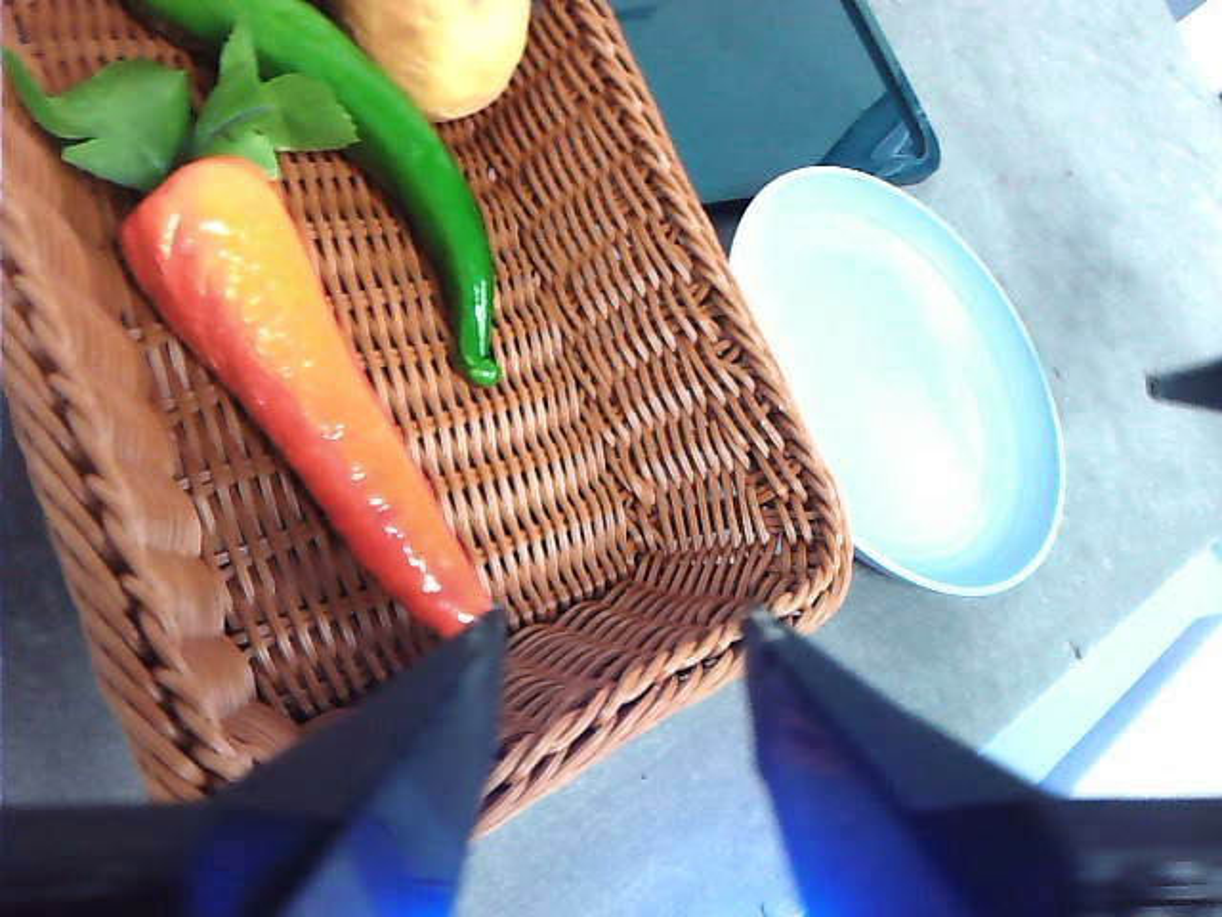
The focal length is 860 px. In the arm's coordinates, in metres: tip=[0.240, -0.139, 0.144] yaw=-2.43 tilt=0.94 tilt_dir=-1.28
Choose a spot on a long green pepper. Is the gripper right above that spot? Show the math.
Long green pepper: pixel (392, 155)
Where the gripper would land: (632, 668)
Error right in the picture ~ -0.028 m
Error up in the picture ~ 0.171 m
Picture right, in the arm's axes = (cos(yaw), sin(yaw)) = (cos(-2.43), sin(-2.43)) = (-0.757, -0.653)
Picture up, in the arm's axes = (-sin(yaw), cos(yaw)) = (0.653, -0.757)
Move = error right * picture right + error up * picture up = -0.028 * (-0.757, -0.653) + 0.171 * (0.653, -0.757) = (0.133, -0.111) m
Goal = tip + move = (0.240, -0.139) + (0.133, -0.111) = (0.373, -0.250) m
Distance to move = sqrt(0.133**2 + (-0.111)**2) = 0.173 m
Lined up (within 0.02 m)? 0.173 >= 0.02, so no
